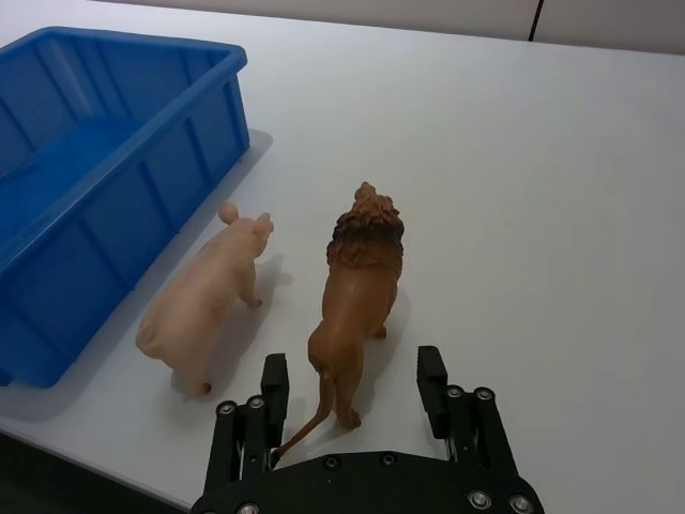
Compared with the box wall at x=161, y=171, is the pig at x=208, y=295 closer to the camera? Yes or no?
Yes
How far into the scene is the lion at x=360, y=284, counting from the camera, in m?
0.168 metres
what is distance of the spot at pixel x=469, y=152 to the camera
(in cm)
31.6 centimetres
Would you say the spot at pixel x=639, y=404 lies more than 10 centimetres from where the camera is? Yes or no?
Yes
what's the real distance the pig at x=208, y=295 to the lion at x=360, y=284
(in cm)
6.6 centimetres
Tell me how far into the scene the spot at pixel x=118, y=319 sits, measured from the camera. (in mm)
228 millimetres
